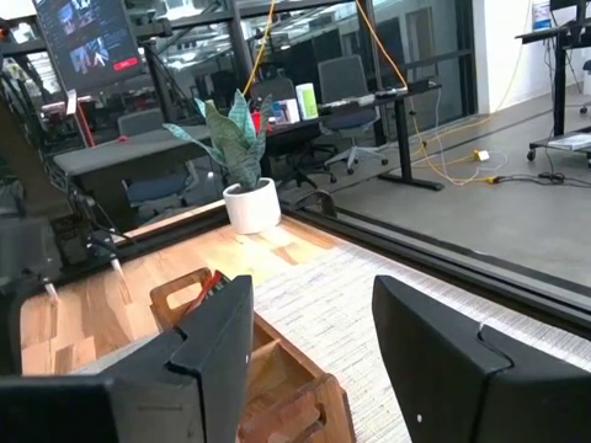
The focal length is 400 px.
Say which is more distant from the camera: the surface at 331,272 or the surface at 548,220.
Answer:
Between the surface at 548,220 and the surface at 331,272, the one that lies farther from the camera is the surface at 548,220.
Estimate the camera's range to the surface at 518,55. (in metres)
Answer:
The picture puts the surface at 518,55 at a depth of 4.445 metres.
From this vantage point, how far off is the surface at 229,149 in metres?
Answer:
The distance from the camera to the surface at 229,149 is 0.659 metres.
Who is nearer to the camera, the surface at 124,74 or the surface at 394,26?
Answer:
For the surface at 124,74 versus the surface at 394,26, closer to the camera is the surface at 124,74.
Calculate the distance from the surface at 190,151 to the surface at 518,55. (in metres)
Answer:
The surface at 518,55 lies at a distance from the surface at 190,151 of about 4.640 metres.
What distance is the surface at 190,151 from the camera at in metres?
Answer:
The surface at 190,151 sits 1.064 metres from the camera.
